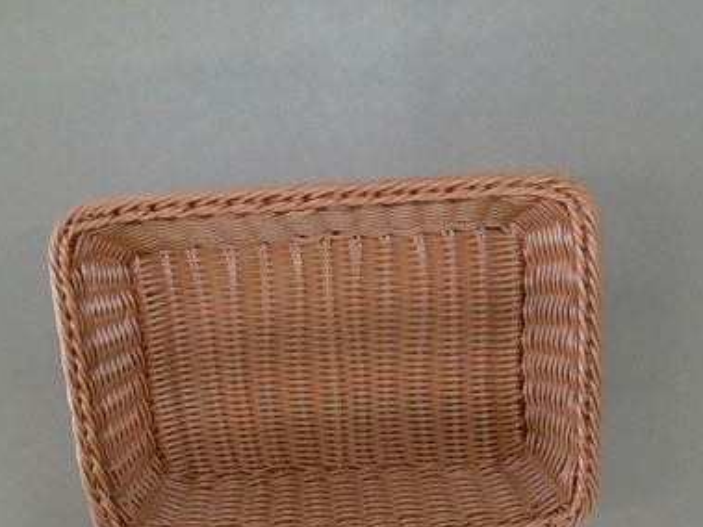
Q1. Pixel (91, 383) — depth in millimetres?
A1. 458

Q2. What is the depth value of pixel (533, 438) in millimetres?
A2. 509

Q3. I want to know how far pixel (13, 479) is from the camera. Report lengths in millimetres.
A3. 519

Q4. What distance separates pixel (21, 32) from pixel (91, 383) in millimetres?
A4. 240

